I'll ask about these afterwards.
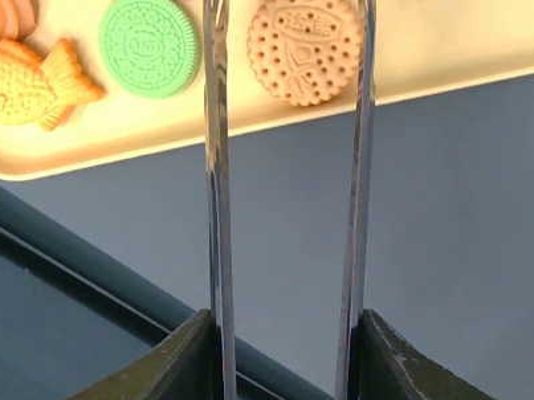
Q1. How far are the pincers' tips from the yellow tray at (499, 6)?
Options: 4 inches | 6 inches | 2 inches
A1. 6 inches

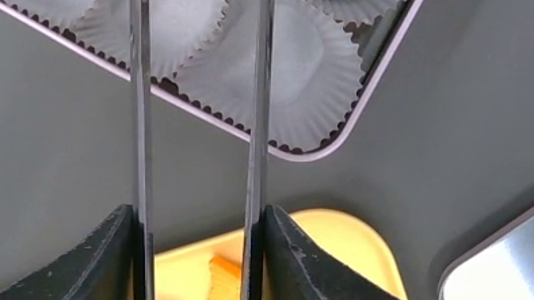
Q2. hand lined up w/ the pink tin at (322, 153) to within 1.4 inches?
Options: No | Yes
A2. No

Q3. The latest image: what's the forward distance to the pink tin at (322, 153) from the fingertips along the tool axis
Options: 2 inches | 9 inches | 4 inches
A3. 2 inches

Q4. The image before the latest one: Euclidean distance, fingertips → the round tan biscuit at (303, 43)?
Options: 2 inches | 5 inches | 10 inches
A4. 5 inches

